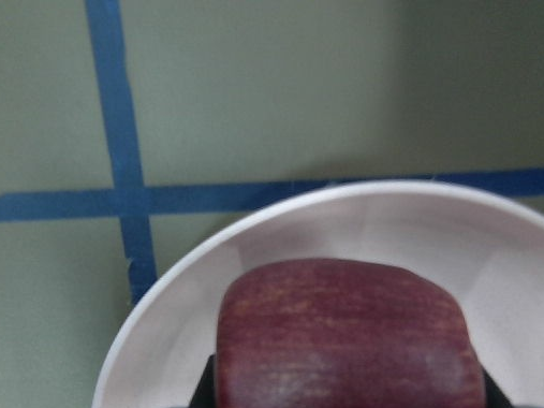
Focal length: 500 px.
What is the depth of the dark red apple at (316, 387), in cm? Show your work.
Actual size ≈ 6.3 cm
Endpoints: (217, 387), (483, 387)
Size in the image = 483 - 217 = 266 px
Distance = focal length × actual size / size in the image = 500 × 6.3 / 266 = 11.8 cm
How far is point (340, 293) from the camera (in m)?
0.124
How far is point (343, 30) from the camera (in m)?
0.150
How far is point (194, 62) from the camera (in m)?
0.151
